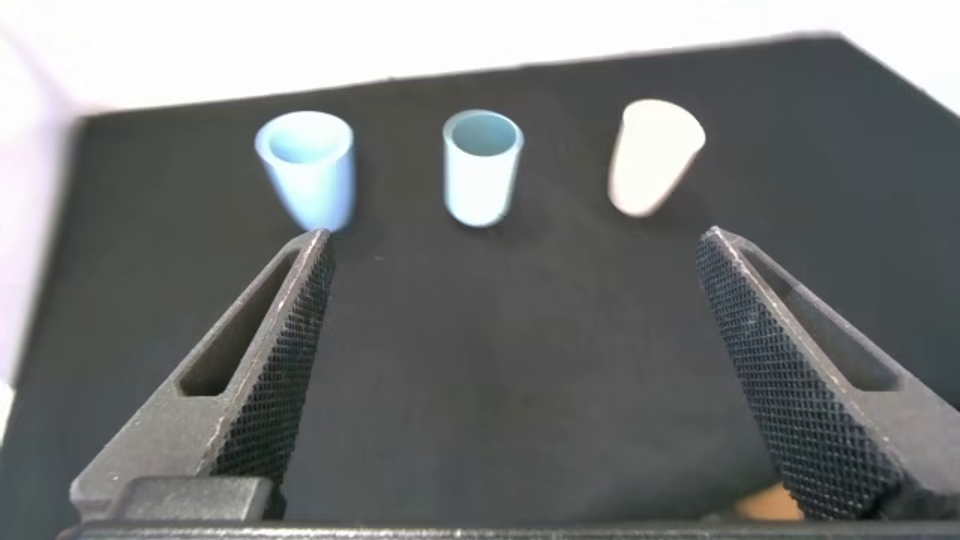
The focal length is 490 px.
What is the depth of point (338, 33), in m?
0.62
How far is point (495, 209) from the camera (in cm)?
49.4
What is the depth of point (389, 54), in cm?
64.9
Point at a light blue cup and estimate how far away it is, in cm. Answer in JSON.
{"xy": [305, 140], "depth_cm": 46.8}
